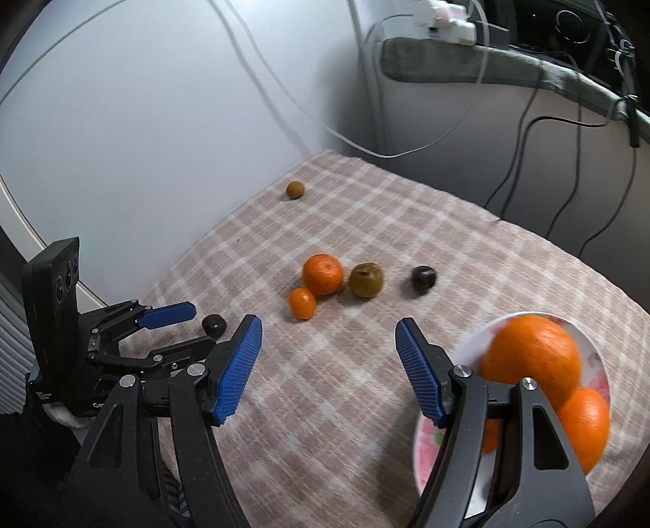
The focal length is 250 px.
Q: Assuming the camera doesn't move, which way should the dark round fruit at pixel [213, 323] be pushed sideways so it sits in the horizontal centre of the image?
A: right
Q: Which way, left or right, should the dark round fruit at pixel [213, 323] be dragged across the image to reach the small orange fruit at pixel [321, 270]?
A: right
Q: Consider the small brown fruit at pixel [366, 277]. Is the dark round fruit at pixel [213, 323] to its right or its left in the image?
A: left
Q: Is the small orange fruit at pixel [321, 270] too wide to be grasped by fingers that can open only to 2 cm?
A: yes
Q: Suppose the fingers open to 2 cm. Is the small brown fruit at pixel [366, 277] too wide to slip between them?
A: yes
